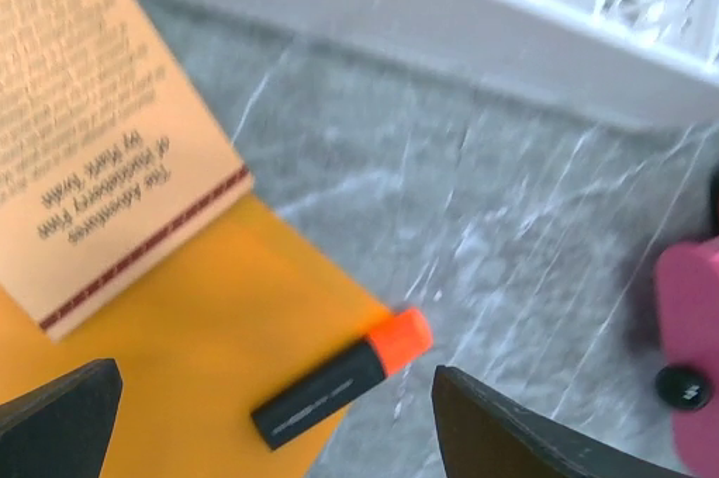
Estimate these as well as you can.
Suppose a leash fixed at the camera lets a toy go as far as the orange cap near [401, 338] at most. Could the toy get to the pale printed booklet?
Options: no | yes
yes
To retreat from the orange folder, should a gripper at the image's centre head right or left in the picture?
Options: left | right
right
Which way does the pale printed booklet slide in the picture if it's pulled away from the orange cap near [401, 338], right or left?
Options: right | left
left
Seen from the reverse side of a transparent slide of this photo, which side of the orange cap near [401, 338] is the orange folder on: right or left?
Options: right | left
right
If the camera's near clipping plane were pushed steadily outward, which of the orange cap near [401, 338] or the pale printed booklet would get clipped first?
Options: the pale printed booklet | the orange cap
the pale printed booklet
Because of the pale printed booklet, which side of the frame is the risky lane, right or left?
Options: left | right
left
